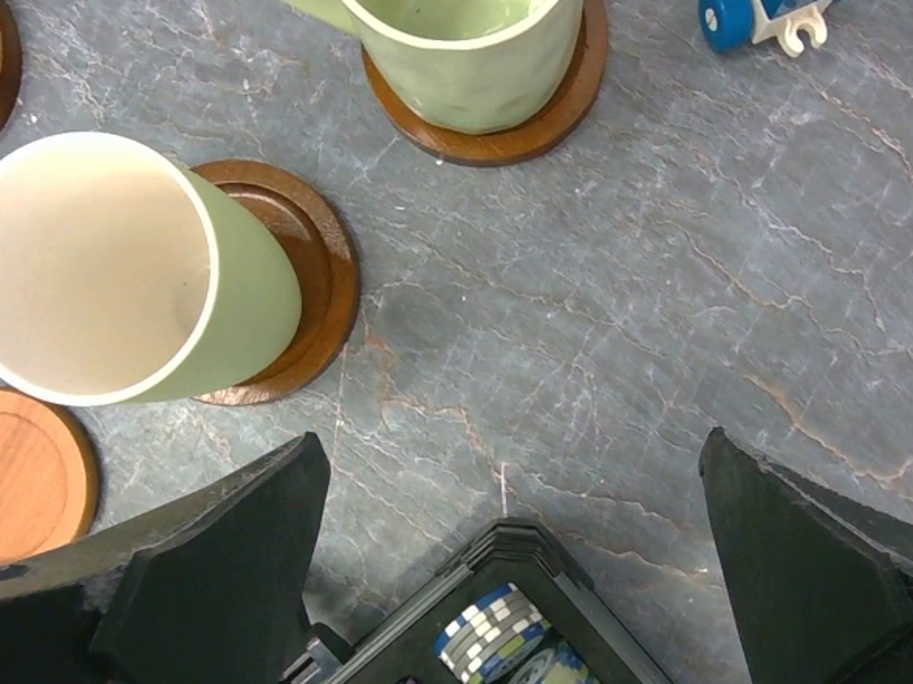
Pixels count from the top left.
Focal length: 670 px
Report fingertip-to-cream-yellow cup at 124,287 range. (in meters) 0.200 m.
